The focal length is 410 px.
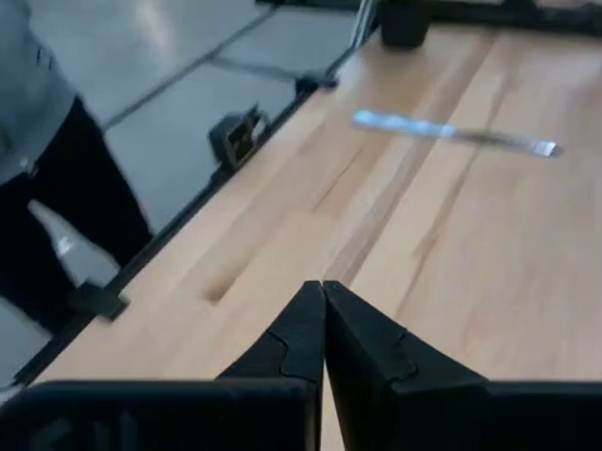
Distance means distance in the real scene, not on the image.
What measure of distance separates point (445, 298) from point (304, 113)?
1.027 feet

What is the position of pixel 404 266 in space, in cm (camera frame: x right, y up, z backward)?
(9.0, -3.6, -35.9)

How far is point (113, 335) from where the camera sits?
339 millimetres

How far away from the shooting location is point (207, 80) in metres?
2.422

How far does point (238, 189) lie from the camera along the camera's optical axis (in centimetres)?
45.1

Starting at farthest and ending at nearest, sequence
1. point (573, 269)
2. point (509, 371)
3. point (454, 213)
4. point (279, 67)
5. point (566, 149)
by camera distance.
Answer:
point (279, 67)
point (566, 149)
point (454, 213)
point (573, 269)
point (509, 371)

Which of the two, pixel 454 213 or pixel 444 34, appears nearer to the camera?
pixel 454 213

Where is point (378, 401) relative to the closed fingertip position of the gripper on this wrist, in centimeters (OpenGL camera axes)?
(0.7, -0.8, 4.8)

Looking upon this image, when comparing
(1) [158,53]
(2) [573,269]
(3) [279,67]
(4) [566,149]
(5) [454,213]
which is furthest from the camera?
(1) [158,53]

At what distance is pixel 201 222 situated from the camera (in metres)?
0.422

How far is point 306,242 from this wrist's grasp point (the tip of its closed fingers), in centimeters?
27.9

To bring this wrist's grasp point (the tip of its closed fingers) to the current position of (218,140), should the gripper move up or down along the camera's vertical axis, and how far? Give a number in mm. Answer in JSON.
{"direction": "up", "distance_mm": 110}

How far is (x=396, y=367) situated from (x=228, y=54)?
2852 mm

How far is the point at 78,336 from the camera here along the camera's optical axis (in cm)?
34.1

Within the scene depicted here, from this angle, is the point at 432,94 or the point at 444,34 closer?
the point at 432,94

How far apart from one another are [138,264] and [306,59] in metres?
2.323

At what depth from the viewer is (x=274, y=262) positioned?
1.233 feet

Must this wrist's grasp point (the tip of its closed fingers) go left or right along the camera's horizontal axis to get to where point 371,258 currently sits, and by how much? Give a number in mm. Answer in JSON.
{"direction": "right", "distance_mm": 58}

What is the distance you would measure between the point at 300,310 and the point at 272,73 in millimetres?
2485

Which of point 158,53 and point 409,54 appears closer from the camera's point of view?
point 409,54

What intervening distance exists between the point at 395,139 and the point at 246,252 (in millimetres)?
225

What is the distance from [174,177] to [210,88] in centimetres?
79.0

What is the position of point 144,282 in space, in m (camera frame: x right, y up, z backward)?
(-0.148, -0.054, -0.374)

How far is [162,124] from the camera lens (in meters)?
2.137

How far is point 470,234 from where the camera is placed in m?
0.375

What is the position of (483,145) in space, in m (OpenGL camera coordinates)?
(0.200, 0.088, -0.455)

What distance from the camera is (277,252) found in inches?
15.10
